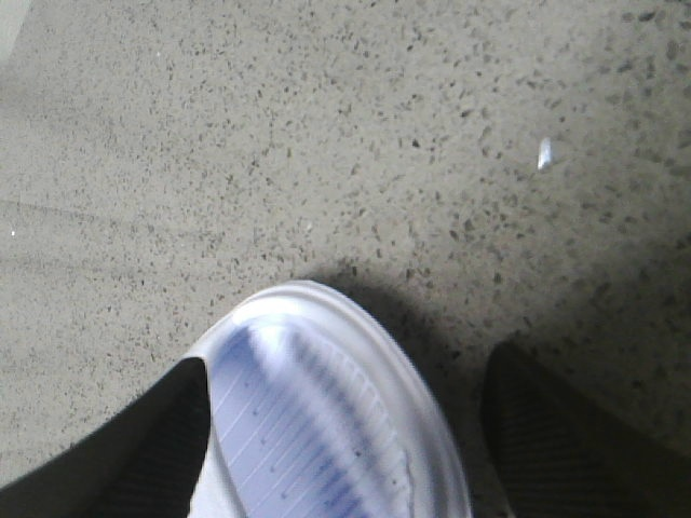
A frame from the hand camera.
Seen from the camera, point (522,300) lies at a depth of 5.1 inches.
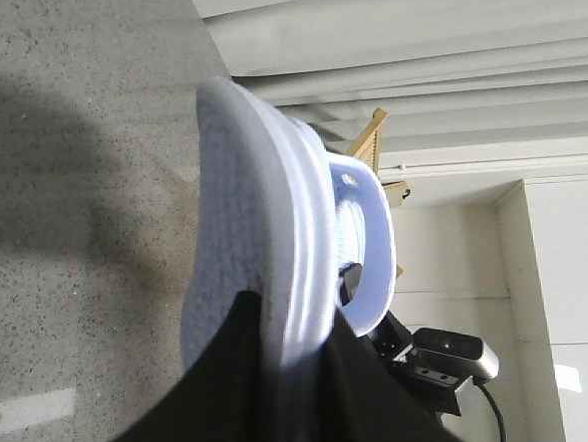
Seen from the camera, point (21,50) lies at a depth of 11.8 inches.
